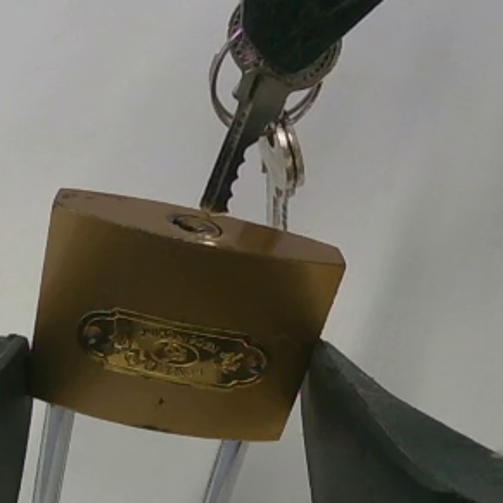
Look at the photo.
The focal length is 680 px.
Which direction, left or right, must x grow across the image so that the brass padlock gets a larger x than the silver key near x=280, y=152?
left

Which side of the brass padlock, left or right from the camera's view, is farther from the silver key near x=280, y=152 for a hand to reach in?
left

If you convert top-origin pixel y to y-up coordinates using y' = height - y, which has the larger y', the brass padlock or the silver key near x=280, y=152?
the silver key

